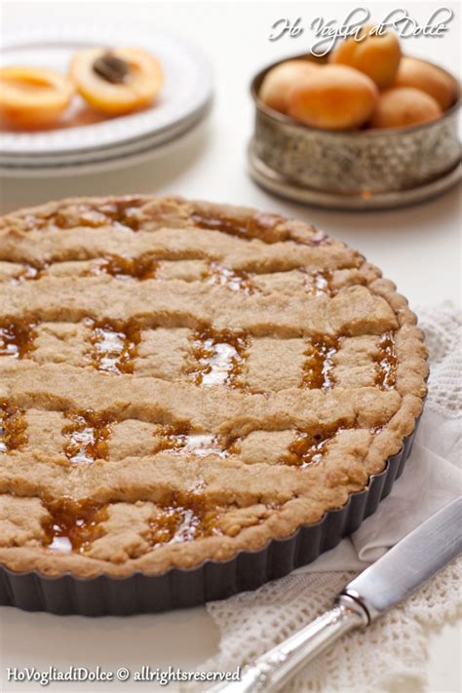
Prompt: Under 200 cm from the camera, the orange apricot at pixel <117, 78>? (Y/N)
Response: Y.

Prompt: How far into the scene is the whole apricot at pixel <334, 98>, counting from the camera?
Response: Approximately 72.1 cm.

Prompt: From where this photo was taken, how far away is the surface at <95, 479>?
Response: Approximately 56.9 cm.

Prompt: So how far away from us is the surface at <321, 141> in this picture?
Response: Approximately 73.4 cm.

